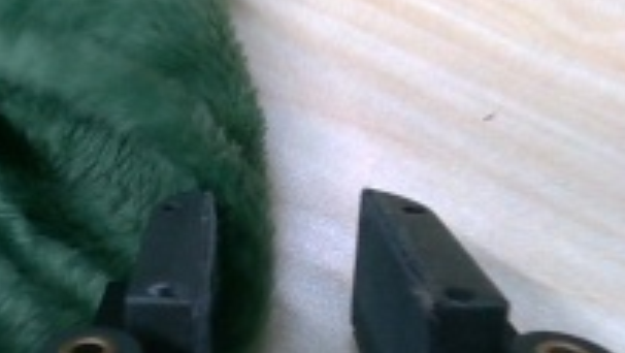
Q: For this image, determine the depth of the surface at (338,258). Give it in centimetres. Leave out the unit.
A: 12.8
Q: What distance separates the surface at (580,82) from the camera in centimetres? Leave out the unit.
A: 14.4
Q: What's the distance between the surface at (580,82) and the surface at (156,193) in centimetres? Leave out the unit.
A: 9.3
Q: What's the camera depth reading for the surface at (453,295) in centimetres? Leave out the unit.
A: 7.6
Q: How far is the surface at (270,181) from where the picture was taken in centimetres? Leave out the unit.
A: 13.7
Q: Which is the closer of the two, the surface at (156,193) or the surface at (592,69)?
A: surface at (156,193)
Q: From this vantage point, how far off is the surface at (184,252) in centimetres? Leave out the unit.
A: 7.9
